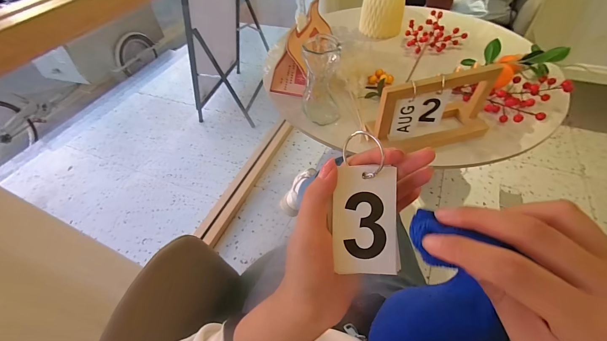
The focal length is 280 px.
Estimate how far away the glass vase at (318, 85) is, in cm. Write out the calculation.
Endpoints: (322, 34), (319, 125)
Real size ≈ 17.1 cm
Size in the image = √((322 - 319)² + (125 - 34)²) = 91 px
Depth = focal length · real size / size in the image = 280 · 17.1 / 91 = 52.6 cm
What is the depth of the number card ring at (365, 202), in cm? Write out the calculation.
Endpoints: (362, 130), (366, 273)
Real size ≈ 10.2 cm
Size in the image = √((366 - 362)² + (273 - 130)²) = 143 px
Depth = focal length · real size / size in the image = 280 · 10.2 / 143 = 20.0 cm
